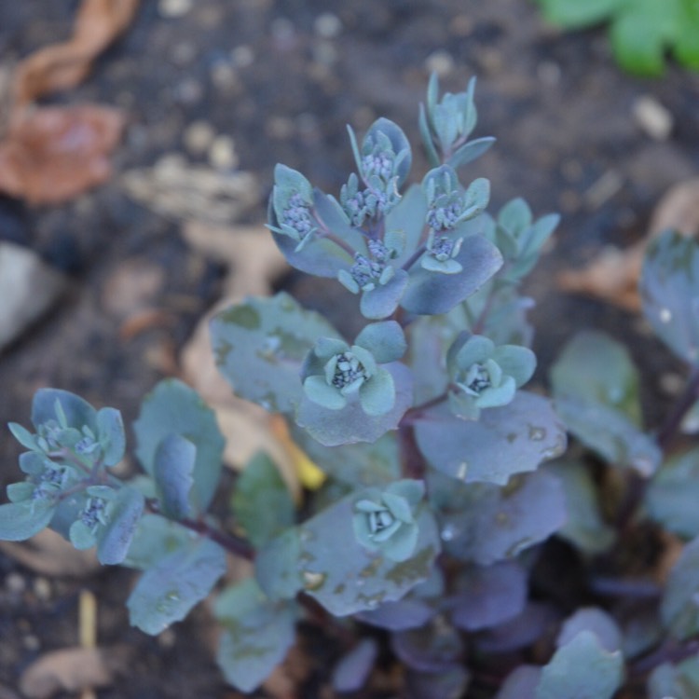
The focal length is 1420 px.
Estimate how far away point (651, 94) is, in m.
0.624
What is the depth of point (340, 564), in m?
0.380
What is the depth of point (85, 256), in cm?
56.0
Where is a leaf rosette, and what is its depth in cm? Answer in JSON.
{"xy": [486, 374], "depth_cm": 35.3}
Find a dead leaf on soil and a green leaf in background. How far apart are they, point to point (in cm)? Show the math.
Dead leaf on soil: pixel (193, 190), depth ≈ 58.1 cm
Green leaf in background: pixel (185, 424), depth ≈ 40.0 cm
Offset across the image ≈ 8.8 cm
Depth offset = 58.1 − 40.0 = 18.1 cm
Distance = √(offset across the image² + depth offset²) = √(8.8² + 18.1²) = 20.1 cm
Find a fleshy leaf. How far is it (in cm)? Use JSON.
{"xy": [491, 439], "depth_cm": 37.0}
